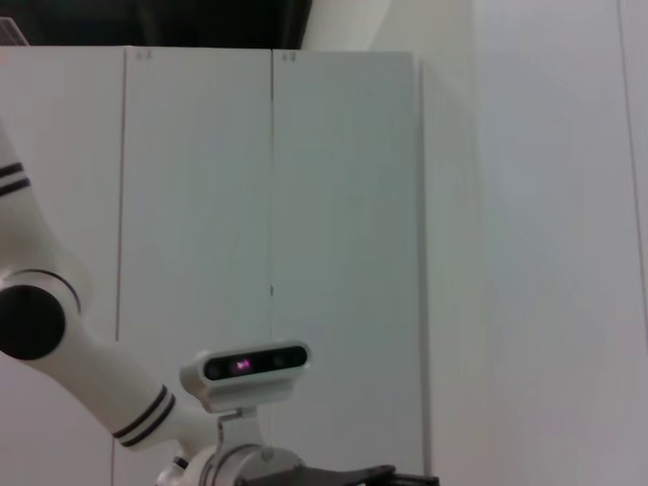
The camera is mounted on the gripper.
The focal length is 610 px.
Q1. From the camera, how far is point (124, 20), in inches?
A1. 140.8 inches

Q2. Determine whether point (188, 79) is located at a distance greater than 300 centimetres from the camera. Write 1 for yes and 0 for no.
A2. 0

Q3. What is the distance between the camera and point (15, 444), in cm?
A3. 131.8 centimetres

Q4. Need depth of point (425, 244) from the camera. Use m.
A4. 1.358 metres

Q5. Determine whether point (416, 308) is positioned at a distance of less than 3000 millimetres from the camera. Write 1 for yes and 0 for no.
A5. 1

